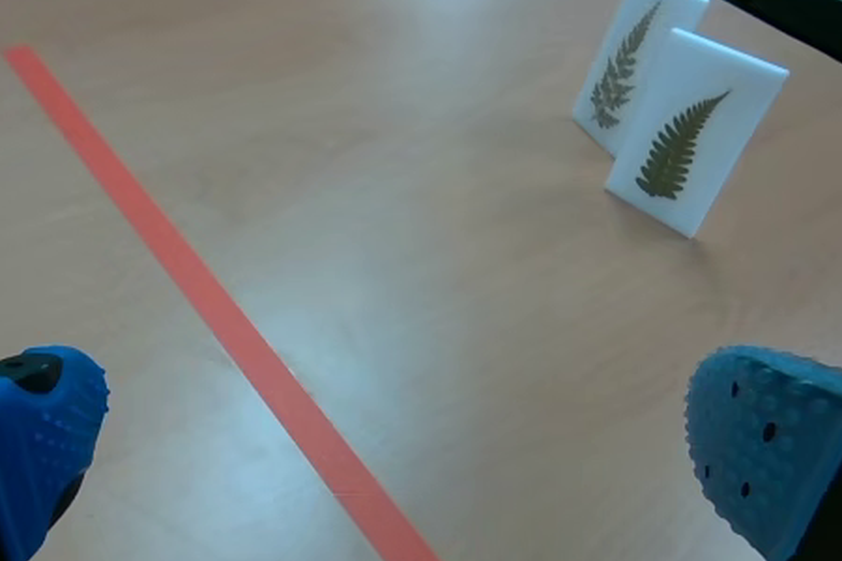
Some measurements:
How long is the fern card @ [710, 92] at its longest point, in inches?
3.9
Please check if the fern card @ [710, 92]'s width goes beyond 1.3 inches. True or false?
True
